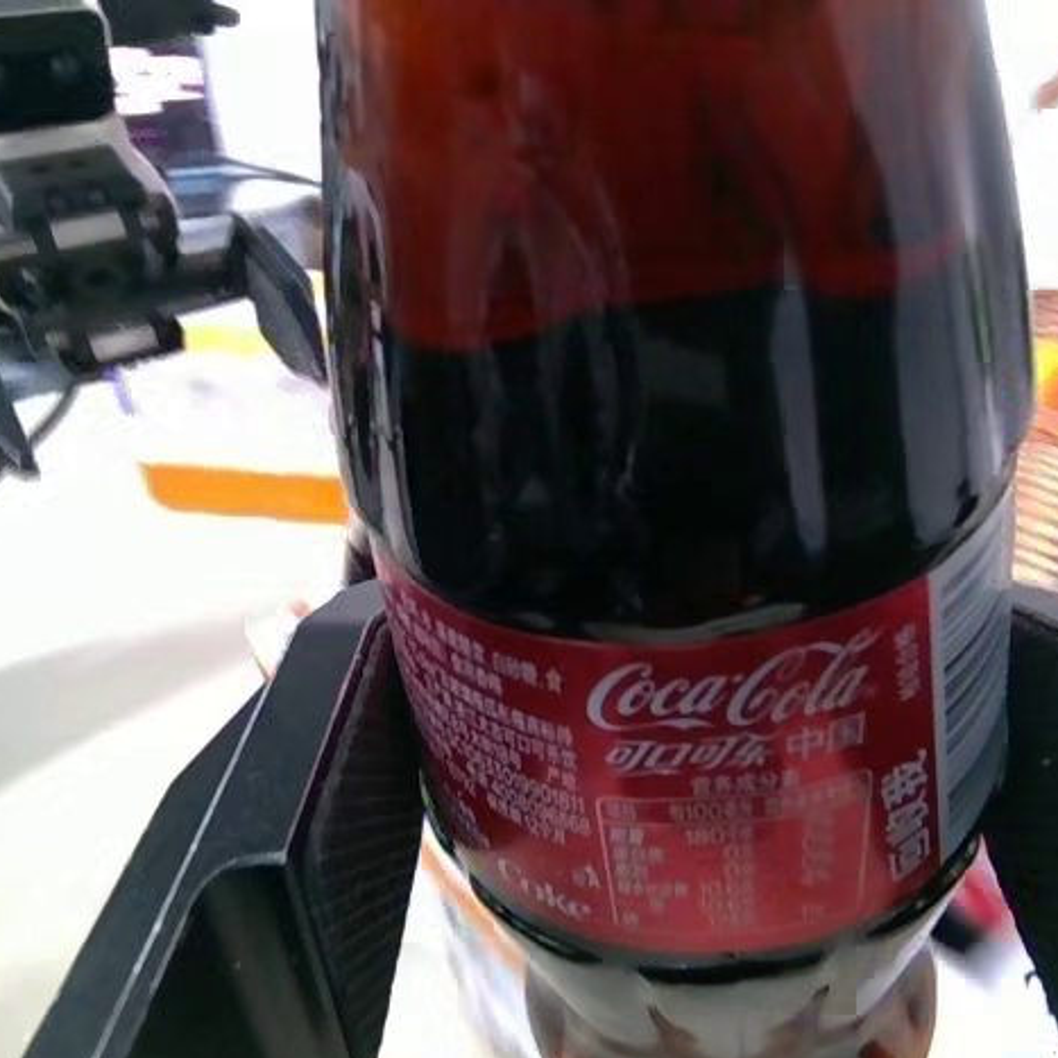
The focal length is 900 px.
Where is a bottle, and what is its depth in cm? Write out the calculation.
Position in the image: (771, 730)
Opposite edges: (372, 543), (1009, 543)
Span in pixels = 1009 - 372 = 637 px
Actual span: about 4.4 cm
Depth = focal length * actual span / span in pixels = 900 * 4.4 / 637 = 6.2 cm
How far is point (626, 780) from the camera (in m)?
0.059
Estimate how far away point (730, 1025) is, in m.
0.071
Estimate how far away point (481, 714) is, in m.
0.063
